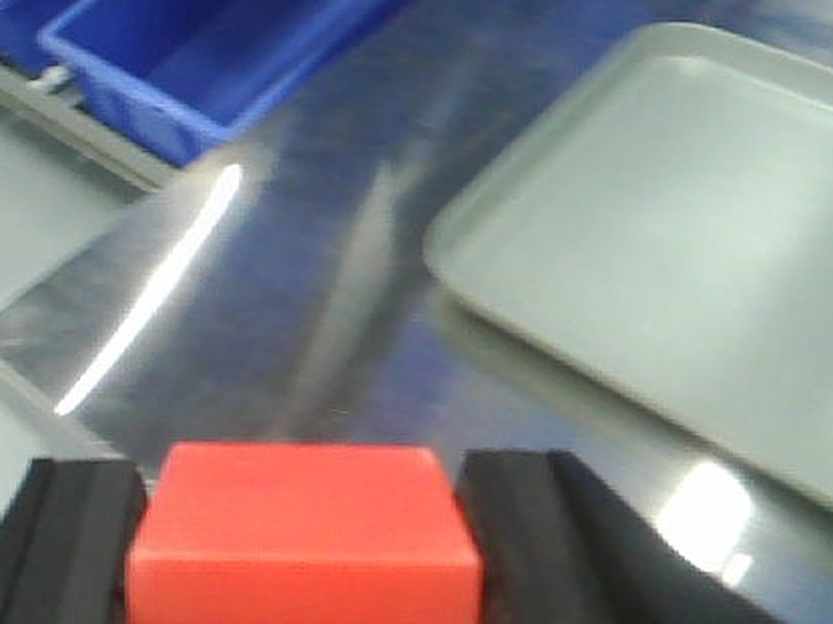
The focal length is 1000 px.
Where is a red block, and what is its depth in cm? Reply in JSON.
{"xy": [306, 576], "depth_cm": 9.1}
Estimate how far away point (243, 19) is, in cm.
143.3
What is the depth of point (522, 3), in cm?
58.1
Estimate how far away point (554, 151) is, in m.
0.491
